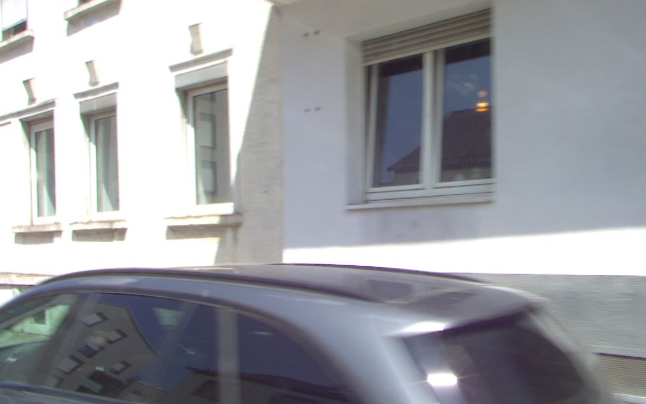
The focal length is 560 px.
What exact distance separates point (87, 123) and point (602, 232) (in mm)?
7986

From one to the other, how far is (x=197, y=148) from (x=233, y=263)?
183 centimetres

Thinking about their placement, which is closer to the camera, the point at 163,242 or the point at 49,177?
the point at 163,242

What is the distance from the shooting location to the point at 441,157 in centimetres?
557

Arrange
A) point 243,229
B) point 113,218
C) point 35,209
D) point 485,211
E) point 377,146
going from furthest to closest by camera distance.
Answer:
point 35,209, point 113,218, point 243,229, point 377,146, point 485,211

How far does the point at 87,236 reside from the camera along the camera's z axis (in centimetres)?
910

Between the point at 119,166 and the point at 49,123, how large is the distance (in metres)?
2.65

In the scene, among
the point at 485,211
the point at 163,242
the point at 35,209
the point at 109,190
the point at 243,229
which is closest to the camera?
the point at 485,211

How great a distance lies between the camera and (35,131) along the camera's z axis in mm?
10757

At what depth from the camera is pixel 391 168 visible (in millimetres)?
7892

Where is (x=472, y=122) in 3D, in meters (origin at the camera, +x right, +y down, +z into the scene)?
(1.44, -0.74, 5.31)

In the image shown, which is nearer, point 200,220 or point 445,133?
point 445,133

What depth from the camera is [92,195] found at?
9.38 meters

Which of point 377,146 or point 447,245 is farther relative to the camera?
point 377,146

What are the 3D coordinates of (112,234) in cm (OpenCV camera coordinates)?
(-314, 48, 871)

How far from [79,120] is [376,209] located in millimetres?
5968

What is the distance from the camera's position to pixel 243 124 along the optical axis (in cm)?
704

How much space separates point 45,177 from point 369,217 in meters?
7.65

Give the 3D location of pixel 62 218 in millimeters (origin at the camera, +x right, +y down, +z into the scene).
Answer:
(-4255, 297, 9613)

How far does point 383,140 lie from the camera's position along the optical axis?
23.8 feet

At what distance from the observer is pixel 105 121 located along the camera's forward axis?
9751 millimetres

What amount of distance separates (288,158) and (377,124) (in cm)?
109

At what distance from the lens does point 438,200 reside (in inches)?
217
